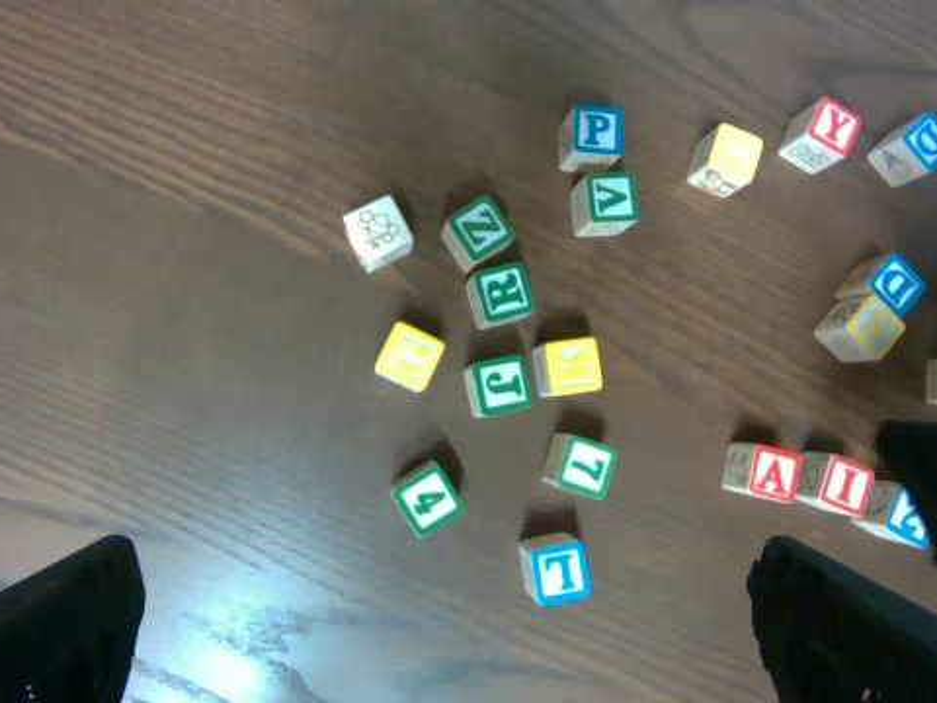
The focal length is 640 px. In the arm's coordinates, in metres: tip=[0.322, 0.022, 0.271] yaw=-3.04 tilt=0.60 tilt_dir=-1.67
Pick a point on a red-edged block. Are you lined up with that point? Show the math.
Red-edged block: pixel (838, 481)
Going straight down, the gripper lands at: (373, 469)
Error right in the image: about 0.272 m
Error up in the image: about -0.004 m
Image right, in the arm's axes = (cos(yaw), sin(yaw)) = (cos(-3.04), sin(-3.04)) = (-0.995, -0.101)
Image up, in the arm's axes = (-sin(yaw), cos(yaw)) = (0.101, -0.995)
Move = error right * image right + error up * image up = 0.272 * (-0.995, -0.101) + (-0.004) * (0.101, -0.995) = (-0.271, -0.023) m
Target = tip + move = (0.322, 0.022) + (-0.271, -0.023) = (0.051, -0.001) m
Length of the move = sqrt((-0.271)^2 + (-0.023)^2) = 0.272 m
Lined up (within 0.02 m)? 0.272 >= 0.02, so no
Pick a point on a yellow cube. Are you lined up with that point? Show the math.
Yellow cube: pixel (412, 350)
Going straight down, the gripper lands at: (373, 469)
Error right in the image: about 0.020 m
Error up in the image: about 0.066 m
Image right, in the arm's axes = (cos(yaw), sin(yaw)) = (cos(-3.04), sin(-3.04)) = (-0.995, -0.101)
Image up, in the arm's axes = (-sin(yaw), cos(yaw)) = (0.101, -0.995)
Move = error right * image right + error up * image up = 0.020 * (-0.995, -0.101) + 0.066 * (0.101, -0.995) = (-0.013, -0.068) m
Target = tip + move = (0.322, 0.022) + (-0.013, -0.068) = (0.309, -0.046) m
Length of the move = sqrt((-0.013)^2 + (-0.068)^2) = 0.069 m
Lined up (within 0.02 m)? 0.069 >= 0.02, so no
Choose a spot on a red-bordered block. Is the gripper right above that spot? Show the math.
Red-bordered block: pixel (777, 465)
Going straight down, the gripper lands at: (373, 469)
Error right in the image: about 0.235 m
Error up in the image: about 0.005 m
Image right, in the arm's axes = (cos(yaw), sin(yaw)) = (cos(-3.04), sin(-3.04)) = (-0.995, -0.101)
Image up, in the arm's axes = (-sin(yaw), cos(yaw)) = (0.101, -0.995)
Move = error right * image right + error up * image up = 0.235 * (-0.995, -0.101) + 0.005 * (0.101, -0.995) = (-0.233, -0.029) m
Target = tip + move = (0.322, 0.022) + (-0.233, -0.029) = (0.089, -0.007) m
Length of the move = sqrt((-0.233)^2 + (-0.029)^2) = 0.235 m
Lined up (within 0.02 m)? 0.235 >= 0.02, so no
